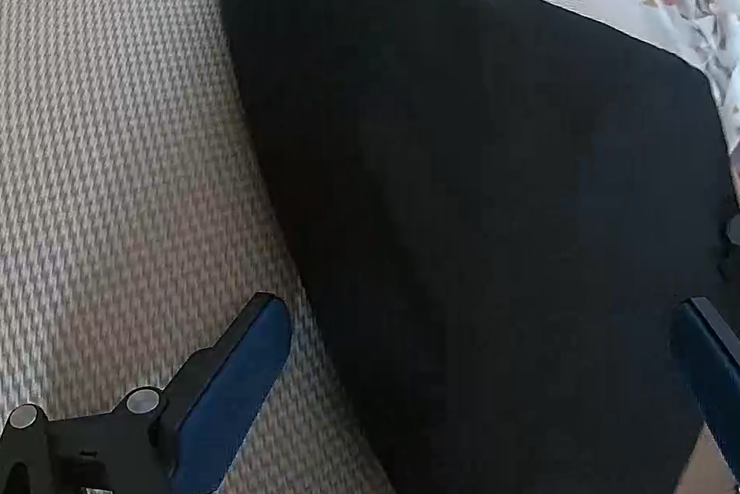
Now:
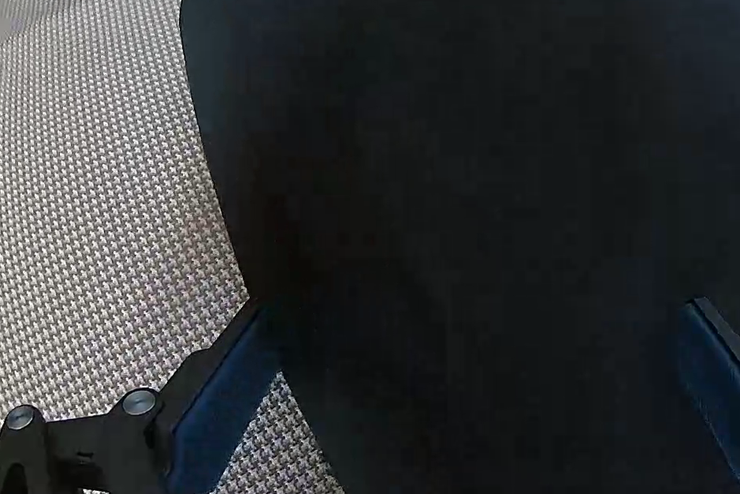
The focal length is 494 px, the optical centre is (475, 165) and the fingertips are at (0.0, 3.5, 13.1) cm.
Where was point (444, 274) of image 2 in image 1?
[442, 276]
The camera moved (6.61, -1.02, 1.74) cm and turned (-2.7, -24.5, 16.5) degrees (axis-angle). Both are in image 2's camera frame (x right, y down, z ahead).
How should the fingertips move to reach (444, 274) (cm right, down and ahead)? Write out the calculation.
Same point in image 1: (442, 276)
Lens distortion: small
Without the rotation = (442, 276) rotated by (2.7, 24.5, -16.5) degrees = (691, 233)
Shift in x = 691 − 444 = 247 px
Pixels from centre = 691 − 475 = 216 px
Depth = (focal length × move right − pixels from centre × move ahead) / shift = (494 × 6.61 − 216 × 1.74) / 247 = (3265.34 − 375.84) / 247 = 2889.5 / 247 = 11.7 cm
Right of the camera = (x − centre x) × depth / focal length = (444 − 475) × 11.7 / 494 = -0.7 cm
Down from the camera = (y − centre y) × depth / focal length = (274 − 165) × 11.7 / 494 = 2.6 cm
Offset = (right, down, depth) − fingertips = (-0.7, 2.6, 11.7) − (0.0, 3.5, 13.1) = (-0.7, -0.9, -1.4) cm
Would the fingertips close on that exact spot? maybe
